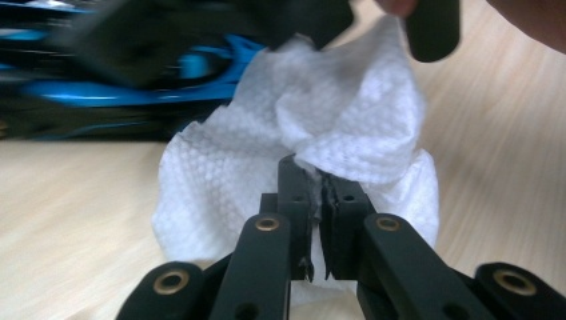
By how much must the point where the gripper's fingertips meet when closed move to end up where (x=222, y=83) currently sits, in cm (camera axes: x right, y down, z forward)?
(-3.4, -3.9, 0.5)

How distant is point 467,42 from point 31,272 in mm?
295

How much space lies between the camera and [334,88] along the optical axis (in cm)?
10.2

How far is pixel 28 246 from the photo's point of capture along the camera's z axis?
9.7 centimetres

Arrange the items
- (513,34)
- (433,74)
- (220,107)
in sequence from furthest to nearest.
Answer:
(513,34)
(433,74)
(220,107)

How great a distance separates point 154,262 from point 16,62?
0.268ft

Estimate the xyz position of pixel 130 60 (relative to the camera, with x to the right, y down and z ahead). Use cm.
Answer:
(-4.7, -3.0, 8.7)

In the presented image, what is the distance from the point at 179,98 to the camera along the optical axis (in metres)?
0.111

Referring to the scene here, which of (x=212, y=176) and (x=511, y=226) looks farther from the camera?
(x=511, y=226)

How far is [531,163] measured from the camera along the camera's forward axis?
0.589ft

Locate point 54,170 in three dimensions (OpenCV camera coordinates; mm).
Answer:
(-88, 4, 110)

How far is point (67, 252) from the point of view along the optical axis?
0.325ft

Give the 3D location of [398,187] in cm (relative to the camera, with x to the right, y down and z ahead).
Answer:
(3.7, 0.9, 9.3)

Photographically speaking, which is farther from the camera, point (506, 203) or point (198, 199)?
point (506, 203)

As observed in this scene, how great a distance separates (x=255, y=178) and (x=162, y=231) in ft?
0.111

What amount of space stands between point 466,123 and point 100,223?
0.203 meters

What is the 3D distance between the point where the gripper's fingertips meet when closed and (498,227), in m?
0.113

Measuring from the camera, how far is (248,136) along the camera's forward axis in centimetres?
10.0

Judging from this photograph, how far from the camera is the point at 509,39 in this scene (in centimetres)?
24.6

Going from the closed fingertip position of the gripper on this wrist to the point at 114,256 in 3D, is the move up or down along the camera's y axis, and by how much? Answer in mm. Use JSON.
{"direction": "down", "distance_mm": 27}

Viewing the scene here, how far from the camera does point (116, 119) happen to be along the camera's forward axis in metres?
0.109

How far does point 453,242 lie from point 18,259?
0.574 feet

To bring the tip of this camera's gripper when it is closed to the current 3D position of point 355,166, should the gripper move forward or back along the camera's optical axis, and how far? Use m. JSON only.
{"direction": "back", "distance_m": 0.026}

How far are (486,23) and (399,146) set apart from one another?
0.240 metres

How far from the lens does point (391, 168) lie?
0.091m

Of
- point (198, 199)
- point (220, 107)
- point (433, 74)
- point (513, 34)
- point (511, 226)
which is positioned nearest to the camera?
point (198, 199)

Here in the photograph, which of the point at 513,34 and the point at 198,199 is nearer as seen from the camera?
the point at 198,199
